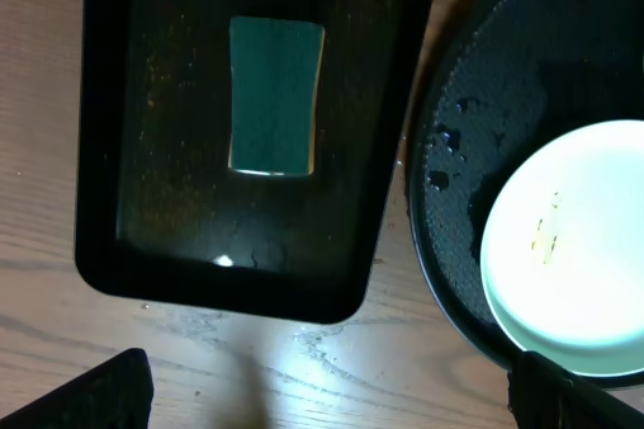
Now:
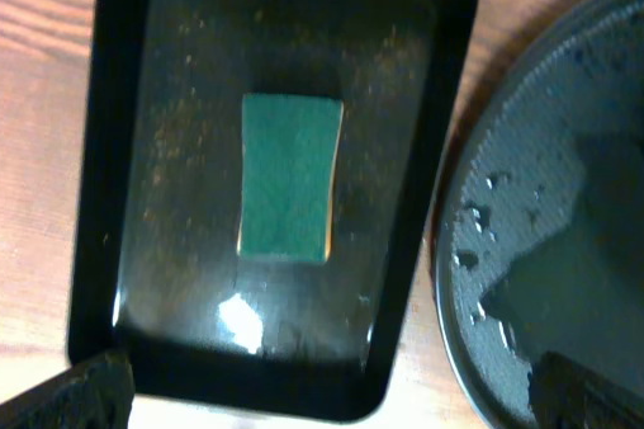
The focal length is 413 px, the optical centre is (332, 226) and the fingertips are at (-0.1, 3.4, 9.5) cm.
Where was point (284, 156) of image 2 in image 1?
[271, 77]
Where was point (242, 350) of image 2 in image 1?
[234, 264]
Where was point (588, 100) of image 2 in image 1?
[552, 29]
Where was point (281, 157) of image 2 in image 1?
[268, 78]
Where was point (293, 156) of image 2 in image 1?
[279, 77]
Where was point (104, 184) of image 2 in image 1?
[103, 106]
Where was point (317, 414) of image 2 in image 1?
[300, 318]
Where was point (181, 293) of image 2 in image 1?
[177, 212]
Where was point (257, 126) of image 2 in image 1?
[245, 47]
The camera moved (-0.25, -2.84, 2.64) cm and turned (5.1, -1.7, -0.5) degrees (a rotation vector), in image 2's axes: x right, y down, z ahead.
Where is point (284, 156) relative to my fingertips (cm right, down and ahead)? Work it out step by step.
Same point in image 1: (271, 77)
Lens distortion: small
With the camera's turn undone = (271, 77) rotated by (-5.1, 1.7, 0.5) degrees = (286, 117)
Disparity in y = 117 - 156 = -39 px
Pixels from centre = 117 - 226 = -109 px
Depth = (focal length * move down - pixels from centre * move ahead) / disparity = (413 * (-2.84) - (-109) * 2.64) / (-39) = (-1172.92 - (-287.76)) / (-39) = -885.16 / (-39) = 22.7 cm
Right of the camera = (x - centre x) * depth / focal length = (284 - 332) * 22.7 / 413 = -2.6 cm
Down from the camera = (y - centre y) * depth / focal length = (156 - 226) * 22.7 / 413 = -3.8 cm
From the fingertips = (right, down, depth) - fingertips = (-2.6, -3.8, 22.7) - (-0.1, 3.4, 9.5) = (-2.5, -7.2, 13.2) cm
Between the fingers? no
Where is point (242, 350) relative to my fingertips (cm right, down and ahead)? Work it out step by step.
Same point in image 1: (234, 264)
Lens distortion: small
With the camera's turn undone = (234, 264) rotated by (-5.1, 1.7, 0.5) degrees = (245, 300)
Disparity in y = 300 - 350 = -50 px
Pixels from centre = 300 - 226 = 74 px
Depth = (focal length * move down - pixels from centre * move ahead) / disparity = (413 * (-2.84) - 74 * 2.64) / (-50) = (-1172.92 - 195.36) / (-50) = -1368.28 / (-50) = 27.4 cm
Right of the camera = (x - centre x) * depth / focal length = (242 - 332) * 27.4 / 413 = -6.0 cm
Down from the camera = (y - centre y) * depth / focal length = (350 - 226) * 27.4 / 413 = 8.2 cm
From the fingertips = (right, down, depth) - fingertips = (-6.0, 8.2, 27.4) - (-0.1, 3.4, 9.5) = (-5.9, 4.8, 17.9) cm
Between the fingers? no
